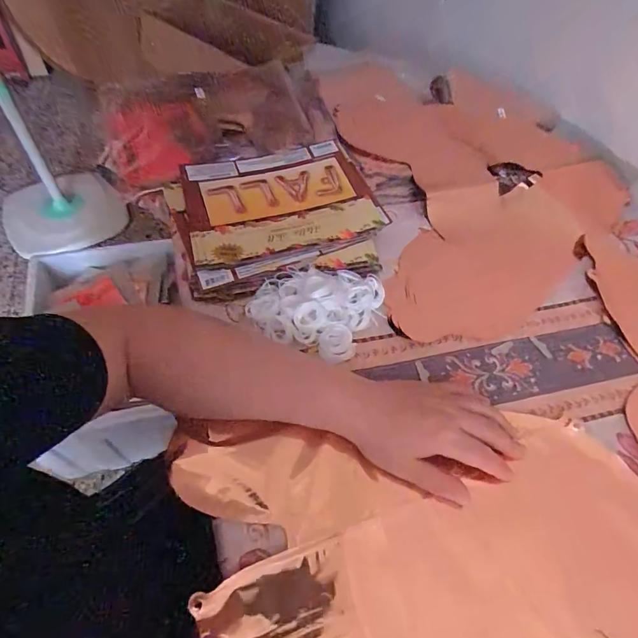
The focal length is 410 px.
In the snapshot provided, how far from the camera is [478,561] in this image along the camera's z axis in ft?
1.03

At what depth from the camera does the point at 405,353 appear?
0.40 meters

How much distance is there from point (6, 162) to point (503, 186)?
4.558 feet

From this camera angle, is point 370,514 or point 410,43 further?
point 410,43

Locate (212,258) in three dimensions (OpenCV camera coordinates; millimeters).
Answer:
(-107, -61, 408)

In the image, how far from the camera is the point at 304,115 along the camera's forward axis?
0.55 m

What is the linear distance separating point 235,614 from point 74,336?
0.23 metres

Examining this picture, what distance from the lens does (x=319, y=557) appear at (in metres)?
0.30

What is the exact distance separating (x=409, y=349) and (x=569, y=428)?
157mm

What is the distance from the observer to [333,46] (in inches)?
23.78

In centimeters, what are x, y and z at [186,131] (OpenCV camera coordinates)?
(-20.5, -29.0, 62.6)

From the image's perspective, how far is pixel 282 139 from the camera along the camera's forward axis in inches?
23.47

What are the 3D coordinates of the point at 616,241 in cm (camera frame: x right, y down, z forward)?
(37.3, -9.8, 50.8)

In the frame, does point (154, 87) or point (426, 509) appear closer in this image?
point (426, 509)

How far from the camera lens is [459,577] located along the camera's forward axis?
0.31 meters

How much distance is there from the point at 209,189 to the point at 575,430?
17.45 inches

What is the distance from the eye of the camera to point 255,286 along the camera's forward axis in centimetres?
41.7

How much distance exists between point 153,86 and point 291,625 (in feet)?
2.07

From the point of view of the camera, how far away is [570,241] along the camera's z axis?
1.700 ft

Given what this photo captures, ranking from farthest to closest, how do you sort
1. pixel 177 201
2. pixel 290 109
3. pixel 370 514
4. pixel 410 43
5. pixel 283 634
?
pixel 410 43, pixel 290 109, pixel 177 201, pixel 370 514, pixel 283 634

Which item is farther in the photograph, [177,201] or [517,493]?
[177,201]

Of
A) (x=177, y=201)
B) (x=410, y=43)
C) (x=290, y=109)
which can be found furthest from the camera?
(x=410, y=43)

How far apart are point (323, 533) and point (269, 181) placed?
1.204 feet
